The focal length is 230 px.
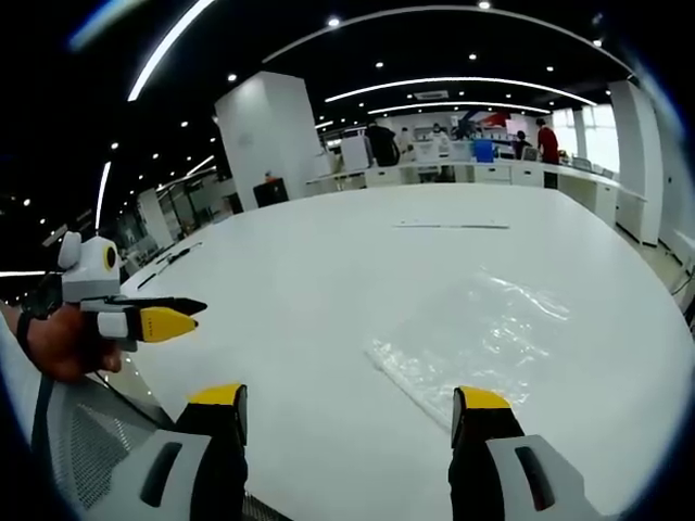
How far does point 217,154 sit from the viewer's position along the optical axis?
8.207 feet

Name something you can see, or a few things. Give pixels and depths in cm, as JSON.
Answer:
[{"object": "table", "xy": [326, 271], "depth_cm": 42.5}, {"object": "zip bag", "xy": [469, 343], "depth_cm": 21.4}]

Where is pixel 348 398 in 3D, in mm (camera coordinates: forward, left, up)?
(194, 1, -115)

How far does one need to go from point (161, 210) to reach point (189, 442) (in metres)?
5.773

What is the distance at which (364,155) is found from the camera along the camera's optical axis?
221.2 cm

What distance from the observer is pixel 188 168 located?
4.059 m

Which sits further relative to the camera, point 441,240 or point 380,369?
point 441,240

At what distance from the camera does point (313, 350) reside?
0.260m

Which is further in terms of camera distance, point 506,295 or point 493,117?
point 493,117

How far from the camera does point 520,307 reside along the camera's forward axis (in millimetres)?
231

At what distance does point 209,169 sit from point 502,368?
5867mm

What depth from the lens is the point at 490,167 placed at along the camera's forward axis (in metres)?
1.765

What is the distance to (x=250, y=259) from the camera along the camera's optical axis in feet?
1.901

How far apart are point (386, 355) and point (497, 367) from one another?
12.0 cm

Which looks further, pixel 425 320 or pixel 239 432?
pixel 425 320

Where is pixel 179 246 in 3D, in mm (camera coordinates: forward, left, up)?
(1165, 1088, 192)

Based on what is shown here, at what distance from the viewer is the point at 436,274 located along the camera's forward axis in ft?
1.118

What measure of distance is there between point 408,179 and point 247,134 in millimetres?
2114
